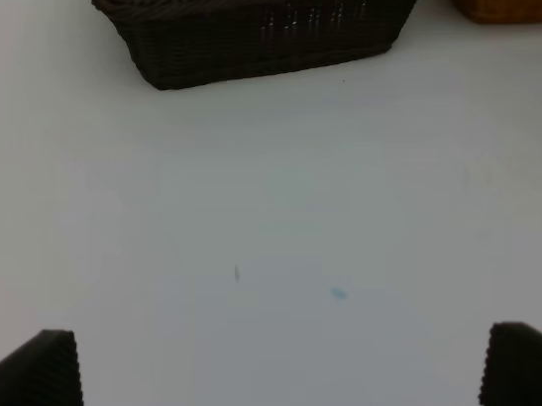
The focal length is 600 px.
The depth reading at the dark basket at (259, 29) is 50.3 cm.
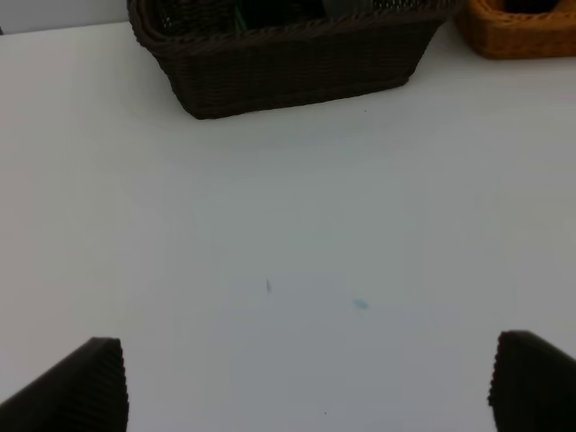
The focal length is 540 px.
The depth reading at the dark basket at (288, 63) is 50.2 cm.
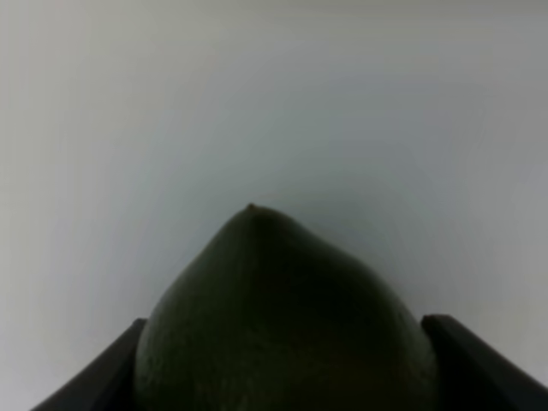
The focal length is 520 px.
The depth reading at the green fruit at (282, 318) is 8.3 cm.
